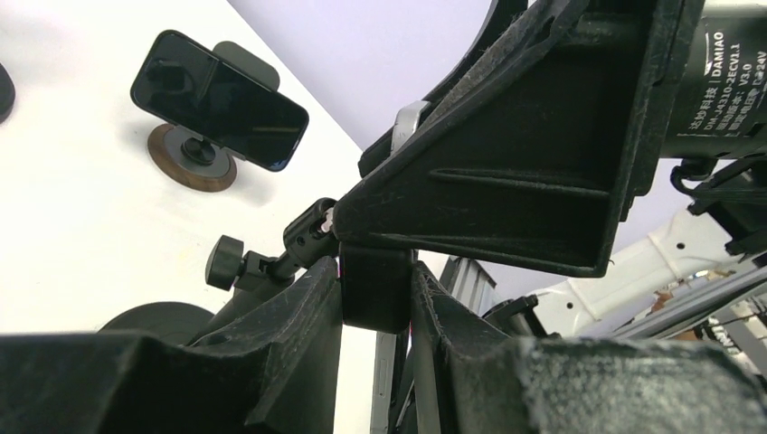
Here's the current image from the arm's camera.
The low stand at column 190, row 158 remains still. In the picture, must the black phone travel down or up to get to it?
down
Which side of the black phone are the gripper jaws on in the image, right or left?
right
Without moving the gripper, would the low stand at column 190, row 158 need to be moved left to get in line with it?
nope
Is advancing the gripper 50 cm enough to take its fingertips past the low stand at column 190, row 158?
yep
